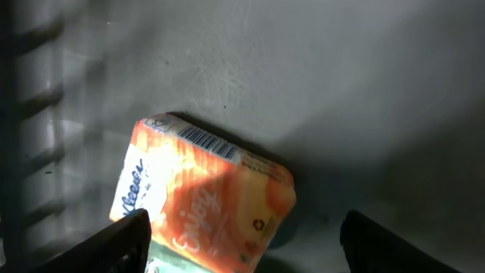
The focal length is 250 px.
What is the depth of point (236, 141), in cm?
12.2
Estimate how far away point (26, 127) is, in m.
0.138
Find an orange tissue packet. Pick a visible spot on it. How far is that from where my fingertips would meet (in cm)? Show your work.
Where the fingertips would meet: pixel (241, 224), depth ≈ 9.5 cm
Orange tissue packet: pixel (204, 199), depth ≈ 10.5 cm
Ahead = object depth - fingertip depth = 10.5 - 9.5 = 1.0 cm
Right of the fingertips ≈ -1.6 cm
Down from the fingertips ≈ -0.7 cm
Distance = √(ahead² + right² + down²) = √(1.0² + (-1.6)² + (-0.7)²) = 2.0 cm
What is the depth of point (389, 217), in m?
0.115
